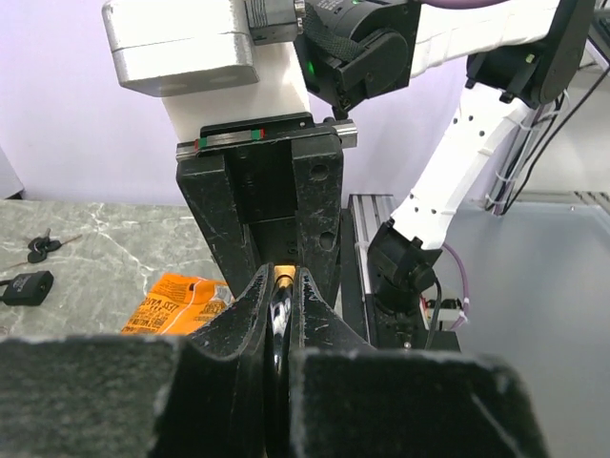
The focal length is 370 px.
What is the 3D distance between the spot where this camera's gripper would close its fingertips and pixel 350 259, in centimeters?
52.5

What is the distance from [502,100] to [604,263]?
1.548ft

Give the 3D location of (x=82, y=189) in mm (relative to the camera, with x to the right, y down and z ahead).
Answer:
(-482, -91, 806)

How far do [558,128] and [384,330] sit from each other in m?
0.49

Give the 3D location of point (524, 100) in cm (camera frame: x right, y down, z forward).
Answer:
(23.1, -13.6, 38.5)

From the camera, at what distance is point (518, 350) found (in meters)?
0.52

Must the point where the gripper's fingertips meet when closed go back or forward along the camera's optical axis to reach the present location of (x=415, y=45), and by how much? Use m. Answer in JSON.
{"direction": "forward", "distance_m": 0.104}

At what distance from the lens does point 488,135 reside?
1.330 feet

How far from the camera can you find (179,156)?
0.509 ft

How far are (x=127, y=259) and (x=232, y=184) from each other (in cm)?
56.7

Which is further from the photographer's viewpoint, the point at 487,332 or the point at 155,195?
the point at 155,195

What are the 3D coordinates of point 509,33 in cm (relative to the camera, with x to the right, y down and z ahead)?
(17.8, -17.1, 32.0)

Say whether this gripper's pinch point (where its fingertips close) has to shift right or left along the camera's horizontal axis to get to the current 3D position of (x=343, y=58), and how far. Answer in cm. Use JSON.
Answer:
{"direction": "right", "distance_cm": 3.0}

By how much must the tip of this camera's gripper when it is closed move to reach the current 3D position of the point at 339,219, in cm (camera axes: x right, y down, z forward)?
(2.2, -2.3, 2.2)

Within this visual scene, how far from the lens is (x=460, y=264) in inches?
25.24

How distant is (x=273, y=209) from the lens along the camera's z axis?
0.596 ft

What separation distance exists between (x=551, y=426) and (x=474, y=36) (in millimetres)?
451

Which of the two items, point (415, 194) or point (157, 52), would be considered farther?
point (415, 194)

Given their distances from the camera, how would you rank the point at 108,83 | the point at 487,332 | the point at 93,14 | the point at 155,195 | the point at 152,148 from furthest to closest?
the point at 155,195
the point at 152,148
the point at 108,83
the point at 93,14
the point at 487,332

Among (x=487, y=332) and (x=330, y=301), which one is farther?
(x=487, y=332)

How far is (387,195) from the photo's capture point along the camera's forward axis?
805 mm

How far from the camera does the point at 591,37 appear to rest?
47.8 cm

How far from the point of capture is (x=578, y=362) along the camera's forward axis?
1.683 ft

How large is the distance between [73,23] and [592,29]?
0.75m

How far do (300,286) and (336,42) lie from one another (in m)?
0.17

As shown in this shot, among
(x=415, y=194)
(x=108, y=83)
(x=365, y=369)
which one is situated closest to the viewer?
(x=365, y=369)

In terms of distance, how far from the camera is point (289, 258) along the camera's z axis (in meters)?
0.21
